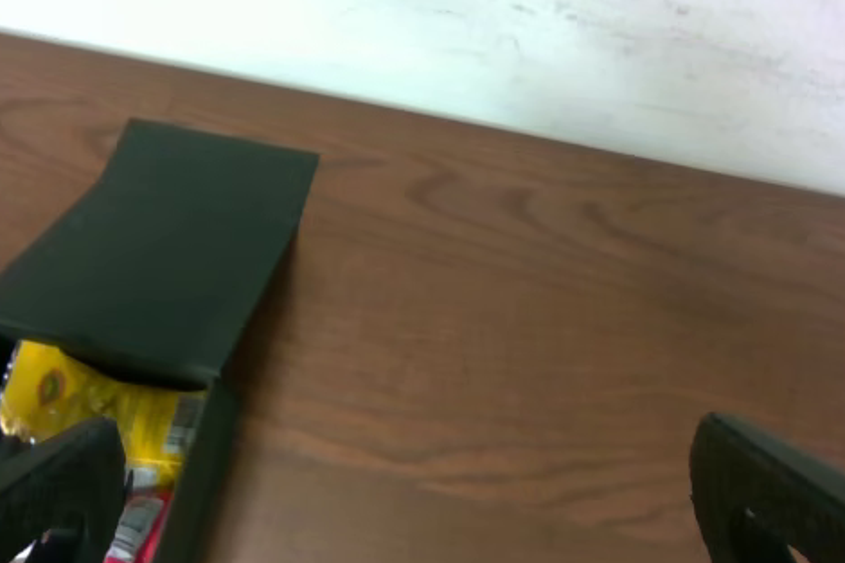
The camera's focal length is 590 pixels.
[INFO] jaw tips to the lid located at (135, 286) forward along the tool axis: 33 cm
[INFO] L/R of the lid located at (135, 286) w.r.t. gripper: Left
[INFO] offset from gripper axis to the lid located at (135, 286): Left: 21 cm; down: 15 cm
